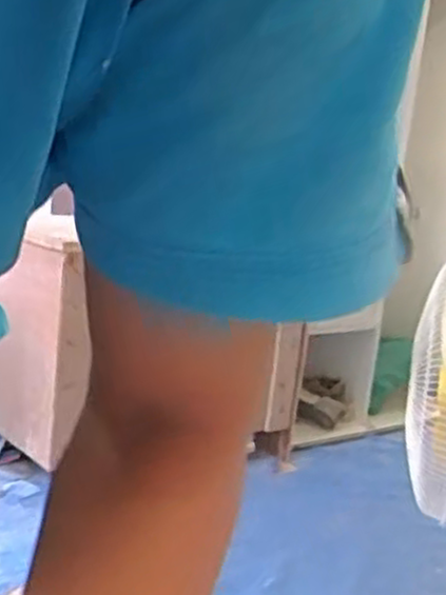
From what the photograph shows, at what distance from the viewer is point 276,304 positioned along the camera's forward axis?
0.866 ft

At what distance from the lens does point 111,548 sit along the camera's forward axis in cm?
32.2

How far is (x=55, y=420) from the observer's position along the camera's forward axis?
6.495 feet

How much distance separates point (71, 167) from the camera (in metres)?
0.262

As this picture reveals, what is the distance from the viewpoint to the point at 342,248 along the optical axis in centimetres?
25.6

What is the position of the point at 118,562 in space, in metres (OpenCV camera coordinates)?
(-0.042, 0.107, 0.319)

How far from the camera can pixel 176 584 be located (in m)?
0.321

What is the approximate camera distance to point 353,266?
0.260m

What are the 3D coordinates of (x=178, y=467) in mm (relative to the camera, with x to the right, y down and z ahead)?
(-18, 69, 325)

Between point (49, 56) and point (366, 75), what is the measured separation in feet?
0.297

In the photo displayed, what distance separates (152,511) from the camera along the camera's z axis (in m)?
0.322

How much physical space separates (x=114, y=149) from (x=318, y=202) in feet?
0.214

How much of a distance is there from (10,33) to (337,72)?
9.1 cm

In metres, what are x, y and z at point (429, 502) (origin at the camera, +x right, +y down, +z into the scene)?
(0.327, 0.328, 1.291)

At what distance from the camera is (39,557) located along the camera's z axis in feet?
1.138
